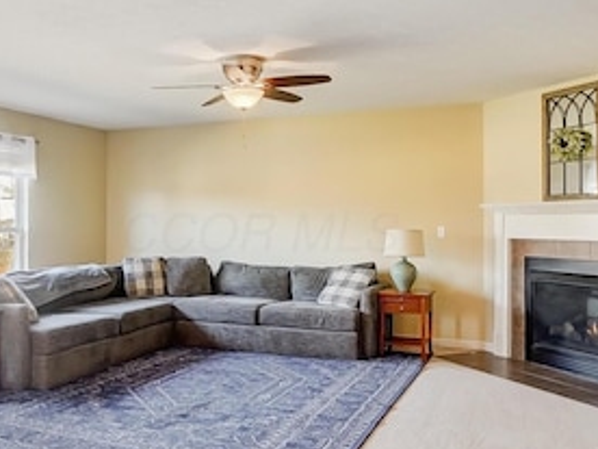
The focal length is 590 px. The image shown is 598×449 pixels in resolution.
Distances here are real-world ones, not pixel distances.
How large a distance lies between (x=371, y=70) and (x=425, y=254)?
84.8 inches

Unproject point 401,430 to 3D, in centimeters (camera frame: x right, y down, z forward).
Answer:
(61, 124, 357)

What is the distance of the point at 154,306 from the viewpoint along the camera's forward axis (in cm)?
560

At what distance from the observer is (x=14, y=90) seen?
197 inches

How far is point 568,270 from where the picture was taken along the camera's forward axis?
5075mm

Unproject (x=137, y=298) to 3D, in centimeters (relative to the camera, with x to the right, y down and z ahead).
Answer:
(-172, 78, 607)

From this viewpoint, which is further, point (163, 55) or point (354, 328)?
point (354, 328)

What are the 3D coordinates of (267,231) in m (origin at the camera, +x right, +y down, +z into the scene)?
(-0.38, 0.07, 6.62)

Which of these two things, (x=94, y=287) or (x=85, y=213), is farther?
(x=85, y=213)

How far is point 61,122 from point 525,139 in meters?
4.89

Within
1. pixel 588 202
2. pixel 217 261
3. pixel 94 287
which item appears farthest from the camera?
pixel 217 261

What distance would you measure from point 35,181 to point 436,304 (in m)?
4.41

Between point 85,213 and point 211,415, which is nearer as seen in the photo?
point 211,415

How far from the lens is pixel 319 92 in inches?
208

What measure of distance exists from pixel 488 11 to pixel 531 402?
2583mm

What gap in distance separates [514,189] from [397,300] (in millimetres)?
1457

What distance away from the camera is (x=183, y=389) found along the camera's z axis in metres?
4.26

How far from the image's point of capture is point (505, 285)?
551 centimetres

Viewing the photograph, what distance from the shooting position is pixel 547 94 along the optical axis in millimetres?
5221

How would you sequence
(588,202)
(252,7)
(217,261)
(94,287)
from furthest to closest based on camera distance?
(217,261) > (94,287) > (588,202) > (252,7)

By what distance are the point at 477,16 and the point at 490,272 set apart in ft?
9.58

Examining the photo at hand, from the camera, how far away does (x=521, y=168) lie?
5.42 metres

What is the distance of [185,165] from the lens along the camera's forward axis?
6.94m
